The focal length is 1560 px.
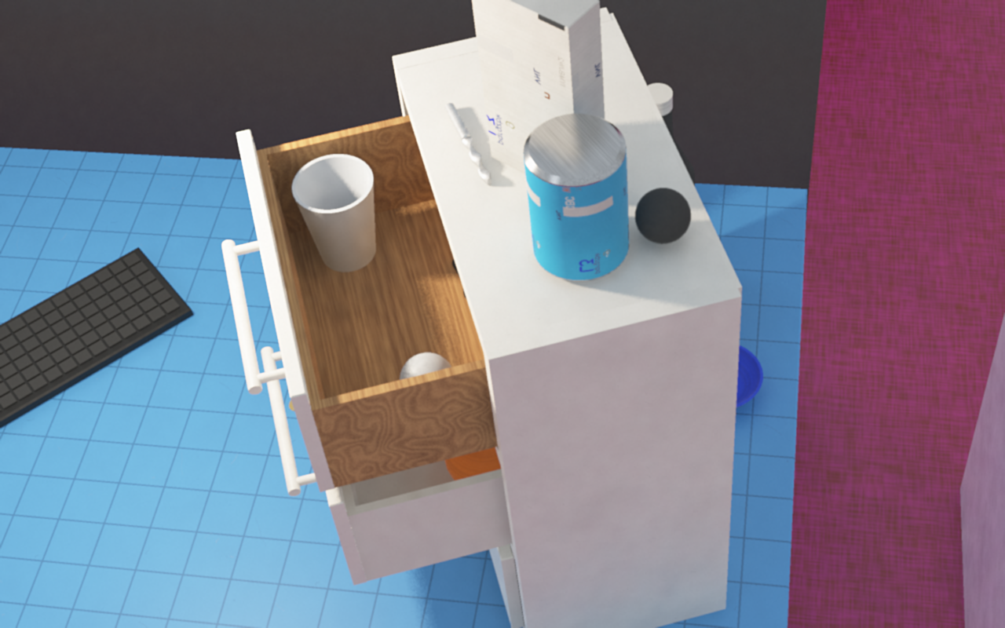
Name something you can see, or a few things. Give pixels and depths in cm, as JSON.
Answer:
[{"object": "cup", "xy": [341, 227], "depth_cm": 134.9}, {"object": "ball", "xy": [663, 215], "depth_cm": 116.5}]

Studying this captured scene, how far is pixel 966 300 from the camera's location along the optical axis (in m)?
2.528

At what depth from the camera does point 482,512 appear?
1.339 metres

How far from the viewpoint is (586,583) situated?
1413 mm

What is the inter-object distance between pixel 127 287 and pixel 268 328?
180mm

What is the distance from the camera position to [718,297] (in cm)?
115.8

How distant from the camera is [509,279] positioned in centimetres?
118.7

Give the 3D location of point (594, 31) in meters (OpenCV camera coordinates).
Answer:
(0.067, -0.204, 1.128)

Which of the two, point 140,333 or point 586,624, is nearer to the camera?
point 586,624

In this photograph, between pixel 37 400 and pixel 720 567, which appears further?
pixel 37 400

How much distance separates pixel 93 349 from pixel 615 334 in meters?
0.826

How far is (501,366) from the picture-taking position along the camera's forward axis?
1.148 meters

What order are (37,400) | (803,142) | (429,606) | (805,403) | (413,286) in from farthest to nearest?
(805,403) > (803,142) > (37,400) > (429,606) > (413,286)

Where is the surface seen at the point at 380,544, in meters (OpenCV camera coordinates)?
(-0.104, 0.197, 1.336)

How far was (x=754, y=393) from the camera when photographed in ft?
5.403

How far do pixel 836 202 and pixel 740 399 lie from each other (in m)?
1.112

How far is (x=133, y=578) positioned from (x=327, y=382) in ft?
1.345

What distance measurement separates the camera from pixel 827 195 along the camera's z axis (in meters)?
2.701
